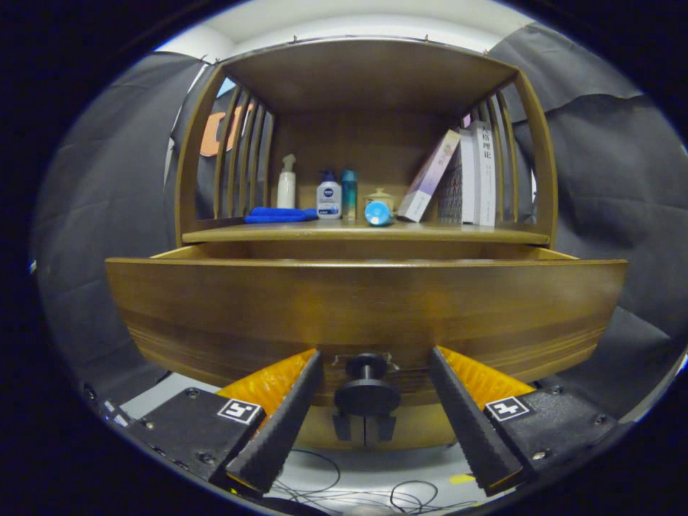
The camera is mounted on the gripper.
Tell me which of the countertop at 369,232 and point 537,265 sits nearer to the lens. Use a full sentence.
Looking at the countertop at 369,232 and point 537,265, what sits nearer the lens is point 537,265.
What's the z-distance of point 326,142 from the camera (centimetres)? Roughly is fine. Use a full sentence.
Point 326,142 sits 55 centimetres from the camera.
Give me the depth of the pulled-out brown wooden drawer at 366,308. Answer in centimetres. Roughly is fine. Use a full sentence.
From the viewpoint of this photo, the pulled-out brown wooden drawer at 366,308 is 13 centimetres away.
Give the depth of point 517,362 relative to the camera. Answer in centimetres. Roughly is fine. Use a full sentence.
Point 517,362 has a depth from the camera of 14 centimetres.
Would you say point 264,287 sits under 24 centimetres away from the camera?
yes
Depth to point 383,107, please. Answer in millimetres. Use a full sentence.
The camera is separated from point 383,107 by 481 millimetres.
